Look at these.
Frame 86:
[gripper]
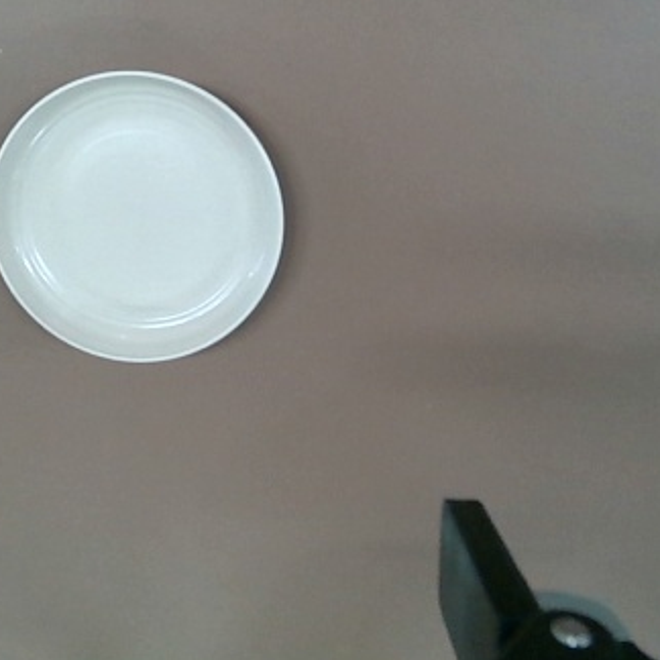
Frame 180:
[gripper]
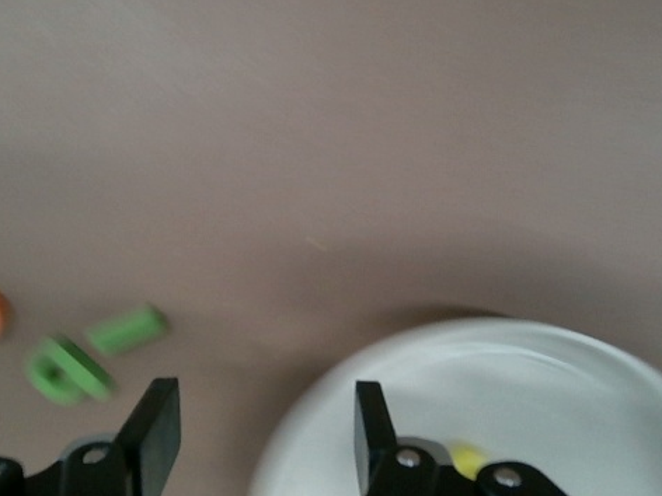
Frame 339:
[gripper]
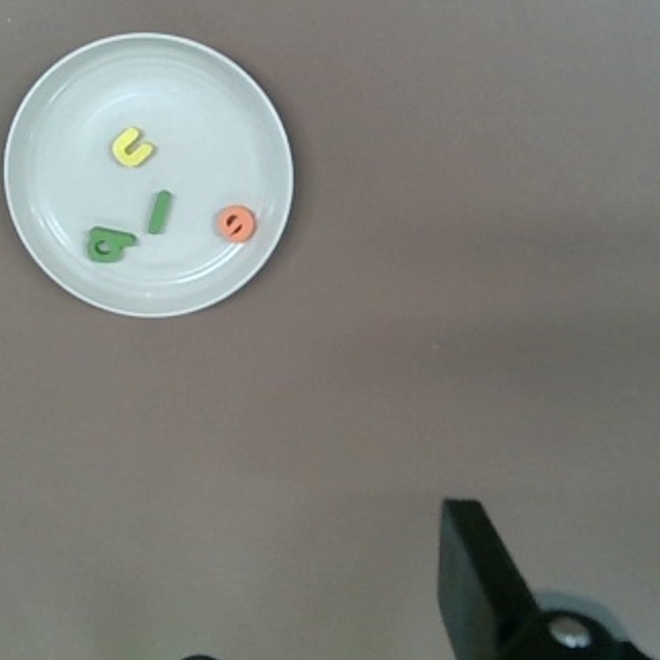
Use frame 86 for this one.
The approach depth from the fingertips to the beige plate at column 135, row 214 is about 387 mm.
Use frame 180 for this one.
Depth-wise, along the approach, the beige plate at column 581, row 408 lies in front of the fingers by 62 mm.
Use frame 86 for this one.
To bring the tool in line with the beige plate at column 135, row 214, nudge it left.
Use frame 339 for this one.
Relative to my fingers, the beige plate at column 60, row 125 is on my left.
